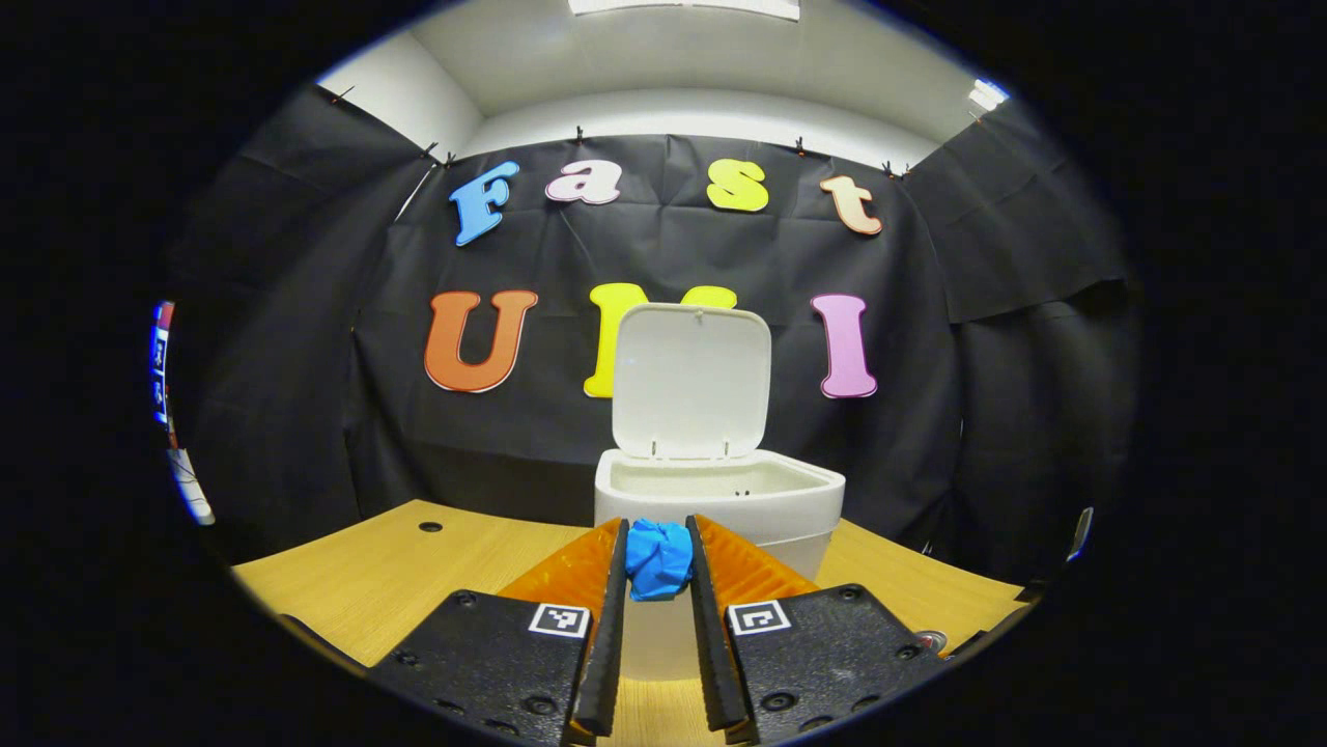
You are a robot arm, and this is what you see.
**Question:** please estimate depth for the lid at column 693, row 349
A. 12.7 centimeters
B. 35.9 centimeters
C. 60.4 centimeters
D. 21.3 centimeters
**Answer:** B

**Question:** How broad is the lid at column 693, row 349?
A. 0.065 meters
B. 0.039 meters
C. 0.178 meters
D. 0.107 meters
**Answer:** C

